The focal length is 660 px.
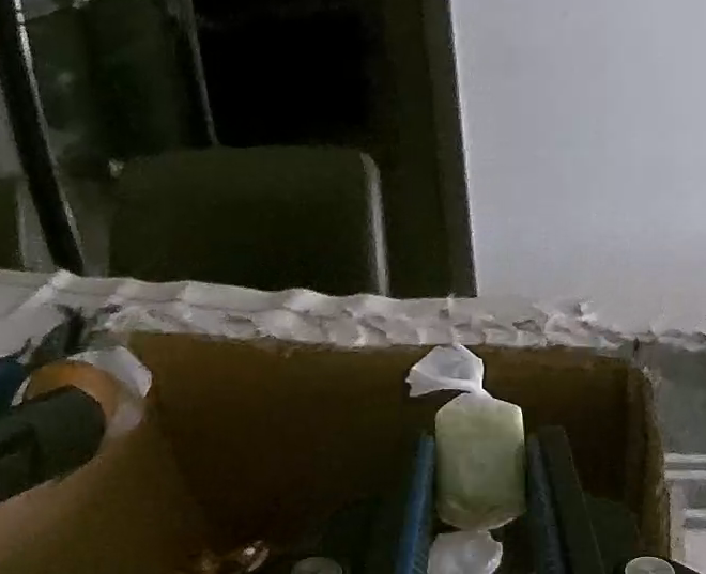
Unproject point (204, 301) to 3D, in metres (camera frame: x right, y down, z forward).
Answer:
(-0.149, 0.015, 0.651)

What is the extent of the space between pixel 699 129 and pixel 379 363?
112.3 cm

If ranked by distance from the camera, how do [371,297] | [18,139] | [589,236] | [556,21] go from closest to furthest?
[371,297] → [556,21] → [589,236] → [18,139]

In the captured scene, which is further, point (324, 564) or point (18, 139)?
point (18, 139)

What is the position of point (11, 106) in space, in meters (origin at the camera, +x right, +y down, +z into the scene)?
(-1.133, -0.560, 1.883)

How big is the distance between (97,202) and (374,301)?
1.666 metres

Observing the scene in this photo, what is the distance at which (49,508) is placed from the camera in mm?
246

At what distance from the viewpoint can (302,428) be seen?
0.295 metres

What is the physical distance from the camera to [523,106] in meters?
1.229

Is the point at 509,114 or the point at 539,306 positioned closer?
the point at 539,306

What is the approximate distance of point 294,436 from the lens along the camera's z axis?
0.299 meters

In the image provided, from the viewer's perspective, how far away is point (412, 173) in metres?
1.533

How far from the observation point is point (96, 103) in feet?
5.917

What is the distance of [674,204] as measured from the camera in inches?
47.81

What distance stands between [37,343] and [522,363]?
567 mm

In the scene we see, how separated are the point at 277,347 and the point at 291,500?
0.306 ft

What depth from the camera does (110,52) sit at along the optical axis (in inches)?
66.63

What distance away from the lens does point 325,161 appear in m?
0.675

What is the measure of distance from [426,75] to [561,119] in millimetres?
322

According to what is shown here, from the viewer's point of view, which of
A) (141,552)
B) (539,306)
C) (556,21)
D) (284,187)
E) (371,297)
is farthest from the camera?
(556,21)

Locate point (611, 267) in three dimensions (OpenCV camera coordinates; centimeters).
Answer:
(55.0, -4.0, 133.5)

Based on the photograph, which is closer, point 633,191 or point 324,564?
point 324,564

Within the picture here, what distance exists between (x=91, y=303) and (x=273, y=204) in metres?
0.232
